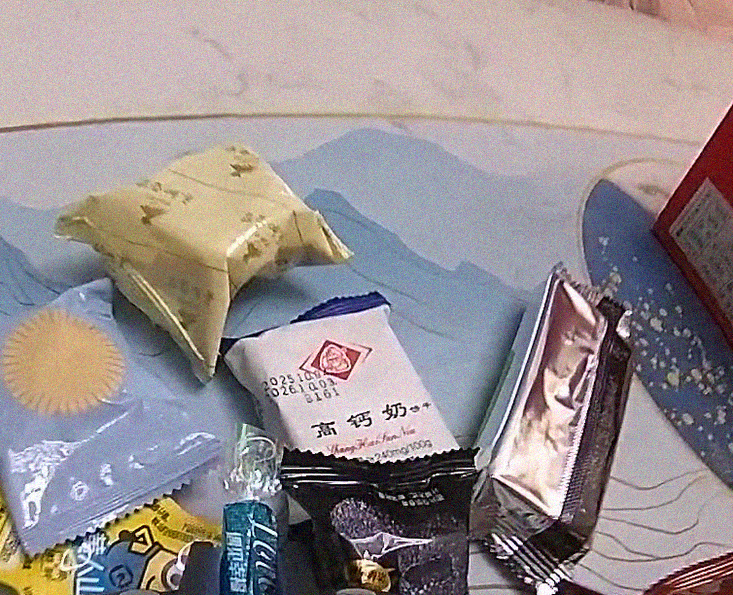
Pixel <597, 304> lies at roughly 27.1 cm from the camera.
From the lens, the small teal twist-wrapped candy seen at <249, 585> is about 12.6 cm away.
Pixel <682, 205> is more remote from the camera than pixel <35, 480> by 17.0 cm.
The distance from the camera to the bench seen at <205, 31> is 36.5 cm.
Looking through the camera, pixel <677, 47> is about 57.3 cm away.
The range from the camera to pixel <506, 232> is 32.1 cm.
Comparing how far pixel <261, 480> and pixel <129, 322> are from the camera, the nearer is pixel <261, 480>.
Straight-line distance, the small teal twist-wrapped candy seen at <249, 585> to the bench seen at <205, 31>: 31.6 cm.
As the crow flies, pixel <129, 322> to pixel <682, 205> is 26.8 cm.
